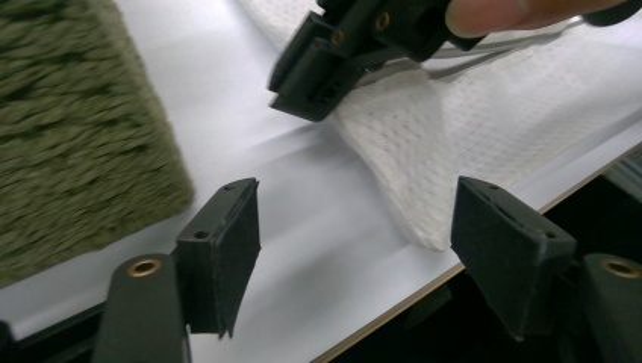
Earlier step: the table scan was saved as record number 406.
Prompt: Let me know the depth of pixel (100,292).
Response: It's roughly 12.5 cm from the lens.

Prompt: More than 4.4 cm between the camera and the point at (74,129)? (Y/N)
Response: Y

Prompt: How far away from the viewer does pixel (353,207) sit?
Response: Close to 15.4 cm.

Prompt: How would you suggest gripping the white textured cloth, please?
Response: Pinch a raised fold gently.

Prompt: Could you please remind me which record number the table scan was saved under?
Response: The table scan was saved as record number 406.

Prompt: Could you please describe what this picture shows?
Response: A close-up view between black gripper jaws shows a green textured fabric and a white textured cloth on a white surface, with another black device and part of a hand at the top.

